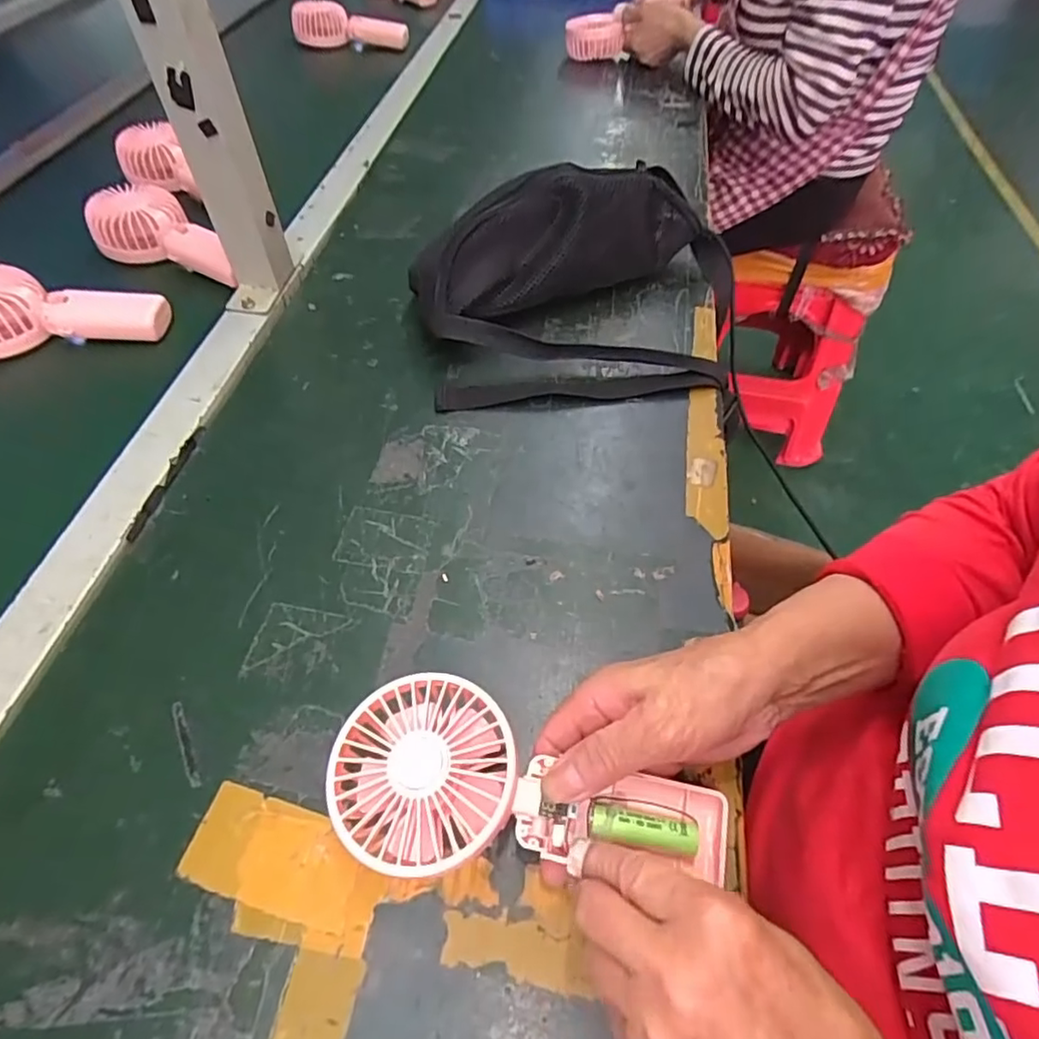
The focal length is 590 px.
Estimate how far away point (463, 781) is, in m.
0.27
